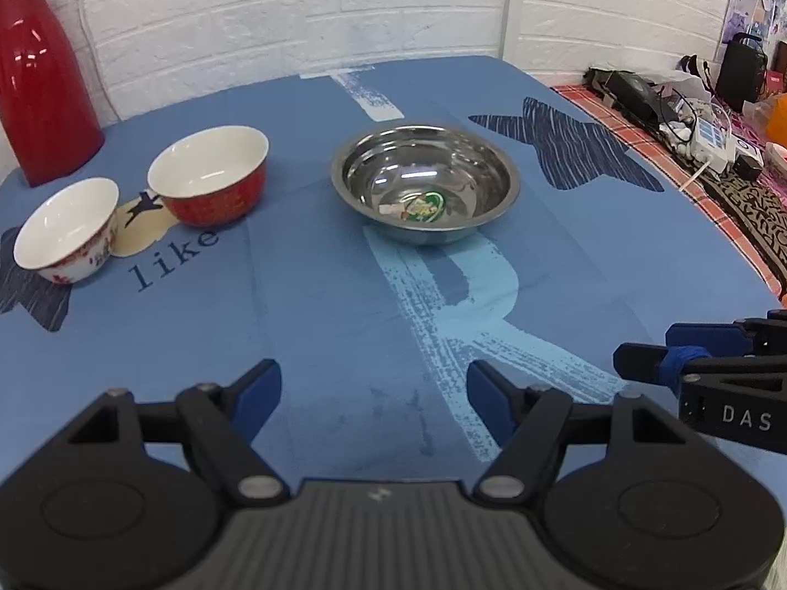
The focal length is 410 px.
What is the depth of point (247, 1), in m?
0.480
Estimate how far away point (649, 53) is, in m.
0.781
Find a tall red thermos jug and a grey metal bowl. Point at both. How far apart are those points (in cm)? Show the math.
Tall red thermos jug: at (67, 140), depth ≈ 40.7 cm
Grey metal bowl: at (430, 184), depth ≈ 36.6 cm
Difference in the image plane ≈ 47.2 cm
Depth difference = 40.7 - 36.6 = 4.1 cm
Total distance = sqrt(difference in the image plane^2 + depth difference^2) = sqrt(47.2^2 + 4.1^2) = 47.4 cm
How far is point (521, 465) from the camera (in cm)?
6.5
